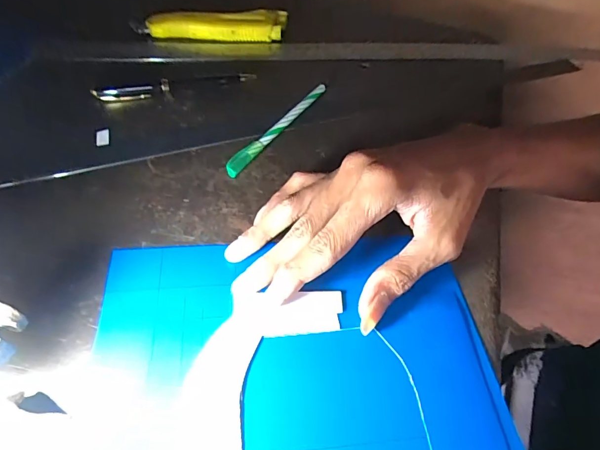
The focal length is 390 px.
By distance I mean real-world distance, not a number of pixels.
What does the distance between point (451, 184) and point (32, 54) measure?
33.7cm

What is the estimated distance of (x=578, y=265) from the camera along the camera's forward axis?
0.884 metres

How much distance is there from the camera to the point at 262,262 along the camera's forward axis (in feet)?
0.733

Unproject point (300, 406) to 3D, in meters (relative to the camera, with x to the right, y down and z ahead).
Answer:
(0.000, 0.091, 0.195)

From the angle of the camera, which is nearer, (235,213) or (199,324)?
(199,324)

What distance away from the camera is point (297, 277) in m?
0.210

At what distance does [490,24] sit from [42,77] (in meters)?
0.643

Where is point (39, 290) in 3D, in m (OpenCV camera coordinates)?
(-0.146, 0.037, 0.217)

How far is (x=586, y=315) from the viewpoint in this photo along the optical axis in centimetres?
94.8

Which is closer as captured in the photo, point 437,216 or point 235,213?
point 437,216

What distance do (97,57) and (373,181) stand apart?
1.008 ft

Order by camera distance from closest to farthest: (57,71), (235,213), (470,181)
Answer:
(470,181) → (235,213) → (57,71)

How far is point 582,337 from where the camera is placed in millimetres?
974

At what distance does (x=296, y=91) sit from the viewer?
371 mm

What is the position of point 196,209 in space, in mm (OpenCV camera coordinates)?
(-70, -11, 264)

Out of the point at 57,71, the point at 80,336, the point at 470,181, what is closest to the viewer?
the point at 80,336

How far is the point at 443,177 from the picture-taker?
0.225 metres

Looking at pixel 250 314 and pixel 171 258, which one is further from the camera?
pixel 171 258

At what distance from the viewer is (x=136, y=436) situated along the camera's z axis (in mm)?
182

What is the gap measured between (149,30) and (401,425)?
1.352 ft

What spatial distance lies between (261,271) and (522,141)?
0.195m

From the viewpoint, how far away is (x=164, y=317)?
0.215 m

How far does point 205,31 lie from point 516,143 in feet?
1.018
